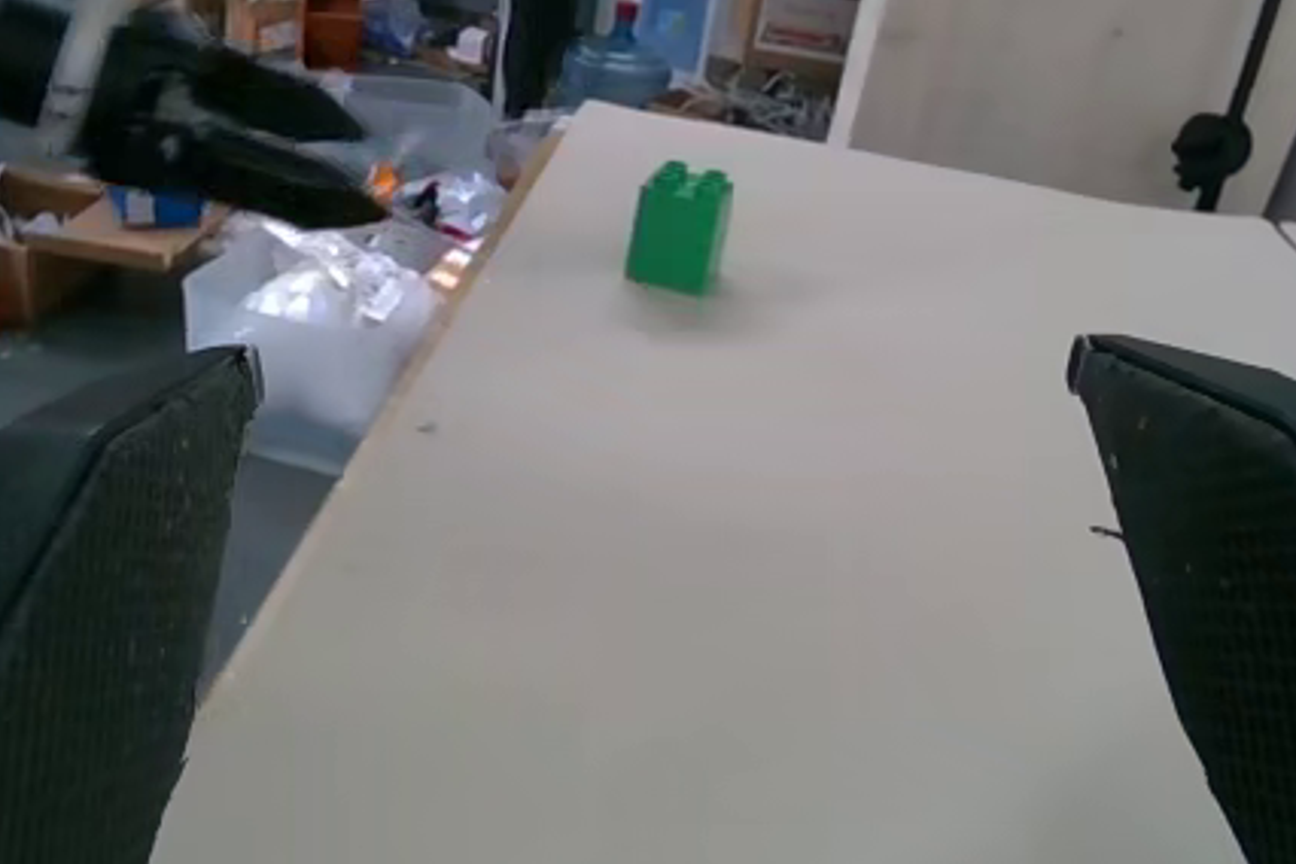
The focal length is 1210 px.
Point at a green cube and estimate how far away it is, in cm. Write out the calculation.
Position in the image: (679, 235)
Edge pixels: (668, 287), (692, 171)
Apparent size = √((692 − 668)² + (287 − 171)²) = 118 px
Physical size ≈ 4.8 cm
Depth = focal length × physical size ÷ apparent size = 1210 × 4.8 ÷ 118 = 49.2 cm
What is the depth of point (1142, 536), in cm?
9.5
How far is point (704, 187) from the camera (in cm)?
46.6
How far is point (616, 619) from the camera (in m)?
0.285
